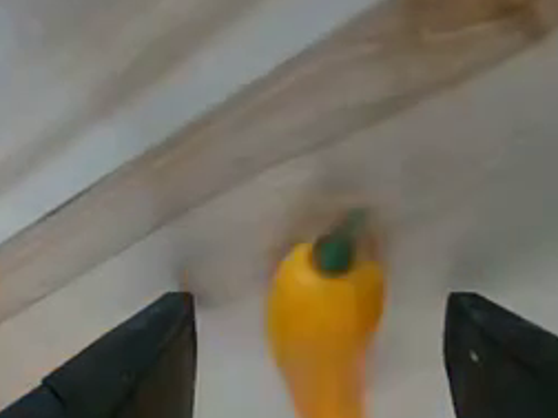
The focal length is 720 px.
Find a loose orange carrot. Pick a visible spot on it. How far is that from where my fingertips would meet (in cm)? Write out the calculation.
Where the fingertips would meet: at (330, 331), depth ≈ 11.0 cm
Loose orange carrot: at (324, 346), depth ≈ 11.2 cm
Ahead = object depth - fingertip depth = 11.2 - 11.0 = 0.2 cm
Right of the fingertips ≈ -0.1 cm
Down from the fingertips ≈ 0.3 cm
Total distance = √(ahead² + right² + down²) = √(0.2² + (-0.1)² + 0.3²) = 0.4 cm
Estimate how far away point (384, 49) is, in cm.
8.7
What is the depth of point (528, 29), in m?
0.09
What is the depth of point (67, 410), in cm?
6.8
